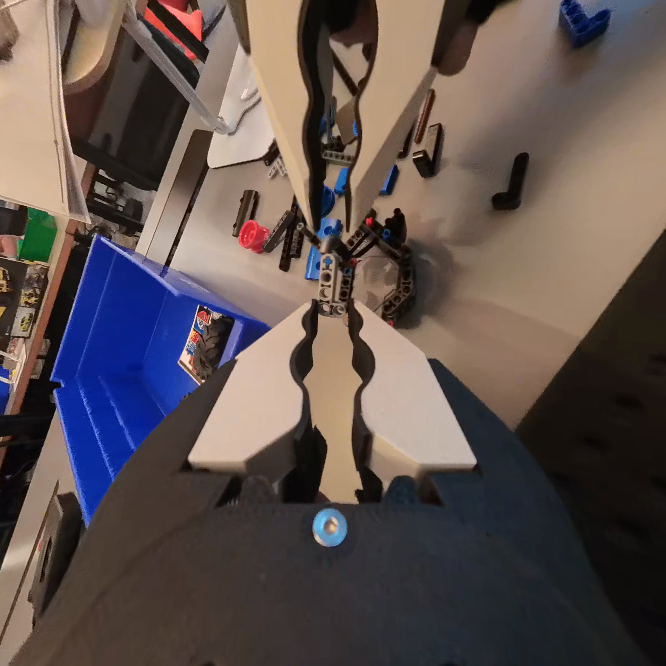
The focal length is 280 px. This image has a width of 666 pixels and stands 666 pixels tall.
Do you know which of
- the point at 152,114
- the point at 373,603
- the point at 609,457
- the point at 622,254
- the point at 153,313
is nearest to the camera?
the point at 373,603

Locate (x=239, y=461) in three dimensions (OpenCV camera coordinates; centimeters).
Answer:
(-2.1, 2.9, 6.3)

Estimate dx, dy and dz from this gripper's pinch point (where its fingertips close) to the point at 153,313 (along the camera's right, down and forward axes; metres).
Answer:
(-0.278, -0.015, 0.279)

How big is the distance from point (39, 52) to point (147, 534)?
1.148 ft

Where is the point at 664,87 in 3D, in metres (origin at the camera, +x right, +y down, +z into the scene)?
(0.164, -0.122, 0.139)

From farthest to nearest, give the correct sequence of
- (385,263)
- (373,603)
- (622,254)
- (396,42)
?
(385,263), (622,254), (396,42), (373,603)

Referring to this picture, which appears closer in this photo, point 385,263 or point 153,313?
point 385,263

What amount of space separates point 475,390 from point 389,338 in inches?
3.74

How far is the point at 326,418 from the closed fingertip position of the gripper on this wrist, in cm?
11.3

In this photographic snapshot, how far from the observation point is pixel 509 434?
0.228ft

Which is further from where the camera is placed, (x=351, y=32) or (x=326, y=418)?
(x=326, y=418)

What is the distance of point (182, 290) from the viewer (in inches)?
8.37

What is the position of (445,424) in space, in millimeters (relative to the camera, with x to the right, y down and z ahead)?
(29, 24, 72)

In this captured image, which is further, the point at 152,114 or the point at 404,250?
the point at 152,114

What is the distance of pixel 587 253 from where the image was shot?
146mm

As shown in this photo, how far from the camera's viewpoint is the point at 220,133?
15.06 inches

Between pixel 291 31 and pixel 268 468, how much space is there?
0.447 feet

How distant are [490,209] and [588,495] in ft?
0.523

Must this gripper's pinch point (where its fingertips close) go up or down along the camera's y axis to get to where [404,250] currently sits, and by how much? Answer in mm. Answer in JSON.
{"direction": "up", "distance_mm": 35}

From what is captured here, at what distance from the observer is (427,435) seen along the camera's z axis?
0.227 ft

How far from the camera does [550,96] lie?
0.168 meters

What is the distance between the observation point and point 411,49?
0.290 ft

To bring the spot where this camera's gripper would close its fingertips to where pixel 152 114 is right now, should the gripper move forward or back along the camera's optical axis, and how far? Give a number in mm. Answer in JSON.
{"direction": "forward", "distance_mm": 944}

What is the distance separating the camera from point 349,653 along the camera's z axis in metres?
0.037

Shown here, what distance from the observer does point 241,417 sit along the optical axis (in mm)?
74

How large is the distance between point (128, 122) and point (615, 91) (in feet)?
4.834

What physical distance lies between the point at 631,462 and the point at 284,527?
145 millimetres
